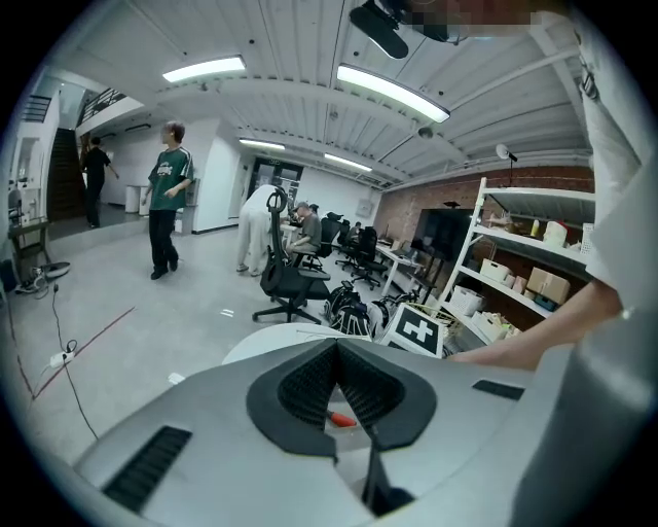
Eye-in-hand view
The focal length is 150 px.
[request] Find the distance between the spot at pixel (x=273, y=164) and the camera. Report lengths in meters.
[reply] Depth: 4.46 m.
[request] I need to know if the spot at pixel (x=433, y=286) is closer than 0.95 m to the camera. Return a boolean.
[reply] False
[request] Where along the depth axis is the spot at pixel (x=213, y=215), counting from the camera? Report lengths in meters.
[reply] Estimated at 3.30 m.
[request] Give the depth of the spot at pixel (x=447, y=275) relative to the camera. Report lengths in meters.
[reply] It's 2.01 m away.
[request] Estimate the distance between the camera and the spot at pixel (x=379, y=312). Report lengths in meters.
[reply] Estimated at 1.40 m.
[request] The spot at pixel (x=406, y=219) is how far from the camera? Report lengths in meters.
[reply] 3.39 m.
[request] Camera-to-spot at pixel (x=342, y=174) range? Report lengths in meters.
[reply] The depth is 4.45 m.
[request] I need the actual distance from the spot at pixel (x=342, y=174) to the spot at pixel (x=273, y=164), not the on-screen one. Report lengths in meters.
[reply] It comes to 2.31 m.
